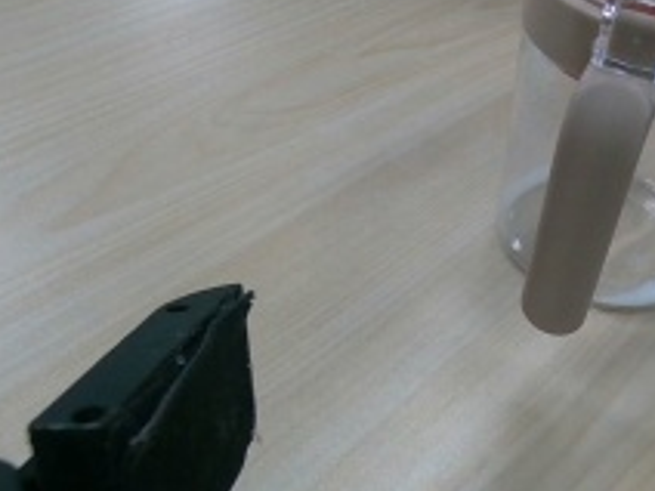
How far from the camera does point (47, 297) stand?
226 millimetres

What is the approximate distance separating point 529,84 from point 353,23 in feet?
0.621

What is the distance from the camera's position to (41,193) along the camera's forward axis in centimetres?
26.4

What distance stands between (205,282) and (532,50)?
0.124m

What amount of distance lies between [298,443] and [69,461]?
0.120m

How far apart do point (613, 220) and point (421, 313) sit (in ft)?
0.259

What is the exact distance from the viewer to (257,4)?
37.5 centimetres

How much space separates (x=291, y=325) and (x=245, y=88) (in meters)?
0.141

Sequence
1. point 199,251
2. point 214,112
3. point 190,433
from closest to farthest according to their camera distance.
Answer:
point 190,433
point 199,251
point 214,112

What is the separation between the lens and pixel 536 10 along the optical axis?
17.1 cm

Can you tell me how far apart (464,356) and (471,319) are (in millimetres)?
15

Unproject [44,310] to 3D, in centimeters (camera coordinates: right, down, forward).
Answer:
(-8.4, 2.0, 22.2)

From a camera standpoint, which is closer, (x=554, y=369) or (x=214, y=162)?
(x=554, y=369)

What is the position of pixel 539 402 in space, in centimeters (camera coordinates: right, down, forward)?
(6.0, 4.5, 18.4)

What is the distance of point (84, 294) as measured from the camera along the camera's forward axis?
226 millimetres

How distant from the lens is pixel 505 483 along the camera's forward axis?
0.168m

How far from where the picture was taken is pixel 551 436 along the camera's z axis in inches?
6.92

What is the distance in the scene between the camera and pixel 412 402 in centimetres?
18.8

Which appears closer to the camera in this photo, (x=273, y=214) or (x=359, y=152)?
(x=273, y=214)

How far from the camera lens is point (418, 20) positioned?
0.360 m

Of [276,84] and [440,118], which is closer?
[440,118]

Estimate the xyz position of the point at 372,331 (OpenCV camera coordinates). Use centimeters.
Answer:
(1.4, 2.7, 20.7)

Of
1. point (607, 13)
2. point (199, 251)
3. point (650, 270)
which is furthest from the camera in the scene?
point (199, 251)
